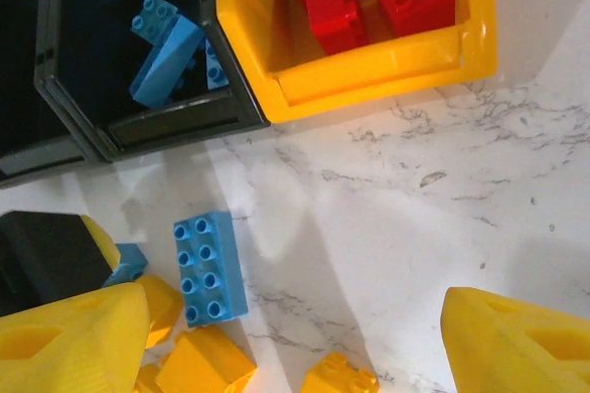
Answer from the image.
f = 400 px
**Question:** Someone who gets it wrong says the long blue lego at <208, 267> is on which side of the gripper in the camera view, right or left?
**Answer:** right

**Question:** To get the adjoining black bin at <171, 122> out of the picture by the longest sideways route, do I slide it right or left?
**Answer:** right

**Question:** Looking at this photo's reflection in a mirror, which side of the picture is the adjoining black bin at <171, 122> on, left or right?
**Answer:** right

